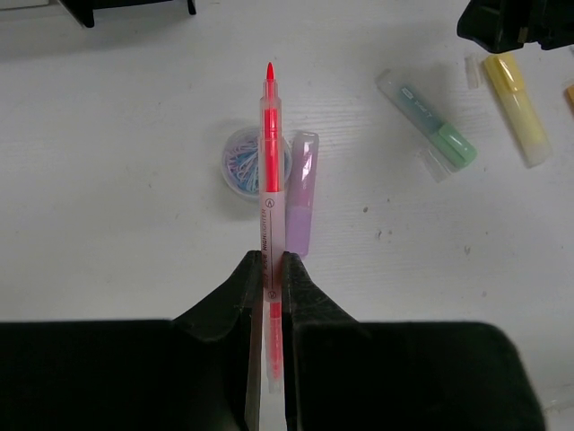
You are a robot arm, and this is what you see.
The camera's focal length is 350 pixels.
The depth at pixel (209, 75) is 13.4 in.
The camera is separated from pixel (127, 104) by 13.2 in.
Relative to the camera, pixel (96, 198) sits at a depth of 12.9 in.
From where the picture was taken, pixel (315, 161) is about 13.2 in away.
The estimated distance from pixel (315, 161) to pixel (246, 402) is 11.0 in.
The depth of pixel (78, 195) is 12.9 in.
Seen from the camera, pixel (246, 402) lies at a depth of 2.9 in.
From the viewpoint of this photo, pixel (82, 386) is 1.2 in away.
